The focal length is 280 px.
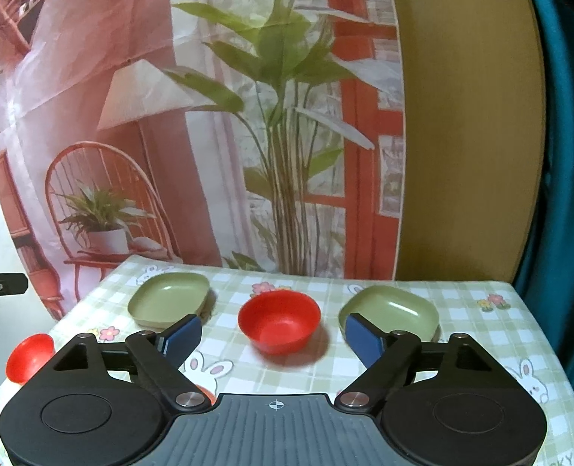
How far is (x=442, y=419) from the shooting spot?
4.2cm

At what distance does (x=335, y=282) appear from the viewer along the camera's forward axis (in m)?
0.533

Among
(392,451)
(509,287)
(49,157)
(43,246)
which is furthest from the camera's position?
(43,246)

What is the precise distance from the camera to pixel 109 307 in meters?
0.466

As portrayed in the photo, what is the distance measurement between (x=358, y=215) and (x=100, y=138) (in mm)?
573

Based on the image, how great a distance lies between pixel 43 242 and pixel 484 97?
121.0 cm

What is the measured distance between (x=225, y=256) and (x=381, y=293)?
14.18 inches

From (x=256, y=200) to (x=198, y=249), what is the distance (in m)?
0.205

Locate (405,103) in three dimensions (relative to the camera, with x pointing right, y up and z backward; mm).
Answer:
(199, 218, -403)

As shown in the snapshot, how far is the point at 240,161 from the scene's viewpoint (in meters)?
0.507

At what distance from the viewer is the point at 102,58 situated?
403mm

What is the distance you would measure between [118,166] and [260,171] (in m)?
0.328

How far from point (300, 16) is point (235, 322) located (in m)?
0.523

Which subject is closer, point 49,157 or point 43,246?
point 49,157

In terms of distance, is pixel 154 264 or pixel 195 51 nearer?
pixel 195 51

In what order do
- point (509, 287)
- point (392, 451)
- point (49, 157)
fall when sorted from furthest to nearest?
1. point (49, 157)
2. point (509, 287)
3. point (392, 451)

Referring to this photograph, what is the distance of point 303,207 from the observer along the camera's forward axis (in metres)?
0.531

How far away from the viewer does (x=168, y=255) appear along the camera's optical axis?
667 millimetres

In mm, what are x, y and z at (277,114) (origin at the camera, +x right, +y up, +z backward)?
(-15, 205, -452)

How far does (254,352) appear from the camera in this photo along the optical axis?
376mm

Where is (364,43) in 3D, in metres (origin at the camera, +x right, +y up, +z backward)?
(0.130, 0.312, -0.370)

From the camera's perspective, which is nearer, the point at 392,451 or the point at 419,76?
the point at 392,451

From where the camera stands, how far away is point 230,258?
25.05 inches
